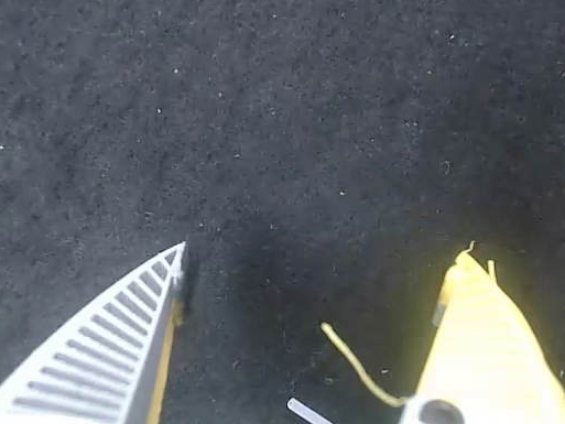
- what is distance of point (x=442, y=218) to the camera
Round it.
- 0.16 metres.
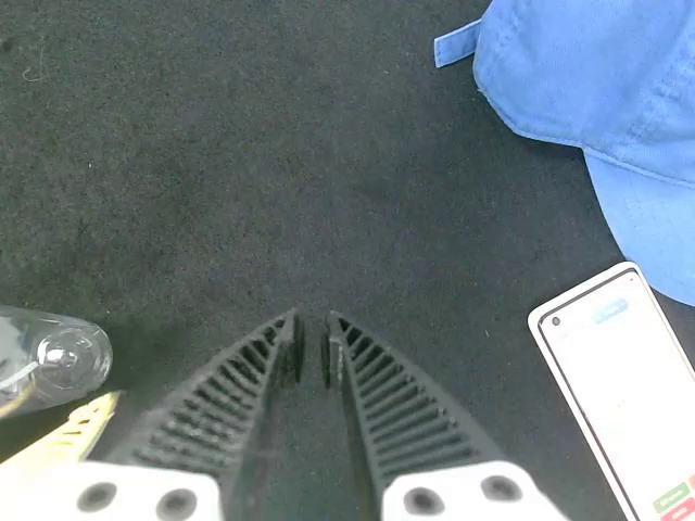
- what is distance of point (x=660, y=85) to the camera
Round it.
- 0.22 metres.
